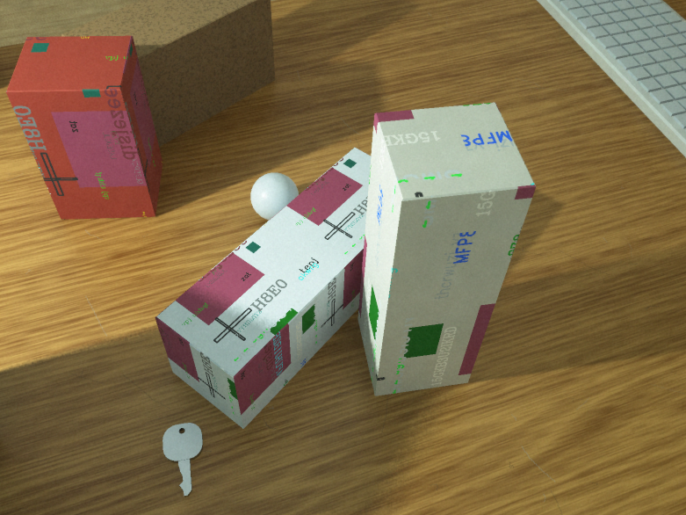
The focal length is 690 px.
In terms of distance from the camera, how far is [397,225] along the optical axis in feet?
1.130

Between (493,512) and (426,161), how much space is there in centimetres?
23.3

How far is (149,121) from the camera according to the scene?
0.572 metres

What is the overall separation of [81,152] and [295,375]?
0.233m

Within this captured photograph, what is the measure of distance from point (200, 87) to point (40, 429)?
12.84 inches

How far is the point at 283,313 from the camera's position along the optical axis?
44.0 cm

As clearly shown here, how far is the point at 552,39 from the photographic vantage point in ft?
2.500

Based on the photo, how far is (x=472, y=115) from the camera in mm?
369

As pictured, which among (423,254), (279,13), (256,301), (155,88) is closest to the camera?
(423,254)

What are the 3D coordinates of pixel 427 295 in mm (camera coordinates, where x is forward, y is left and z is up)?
(396, -48, -22)

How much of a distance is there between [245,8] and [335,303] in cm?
29.7

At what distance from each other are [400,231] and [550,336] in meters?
0.226

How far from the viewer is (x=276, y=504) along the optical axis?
1.426 feet

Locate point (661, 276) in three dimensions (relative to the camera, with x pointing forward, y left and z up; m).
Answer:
(0.558, -0.258, -0.015)

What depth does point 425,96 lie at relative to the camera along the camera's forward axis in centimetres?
69.4

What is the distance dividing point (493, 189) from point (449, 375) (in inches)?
7.23

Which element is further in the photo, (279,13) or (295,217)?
(279,13)

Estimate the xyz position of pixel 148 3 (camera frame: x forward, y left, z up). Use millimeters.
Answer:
(610, 171, 223)

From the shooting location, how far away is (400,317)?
40.9 cm

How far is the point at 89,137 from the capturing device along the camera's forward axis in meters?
0.511

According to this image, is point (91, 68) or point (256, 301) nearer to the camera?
point (256, 301)

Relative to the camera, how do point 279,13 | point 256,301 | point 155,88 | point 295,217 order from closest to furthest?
point 256,301
point 295,217
point 155,88
point 279,13
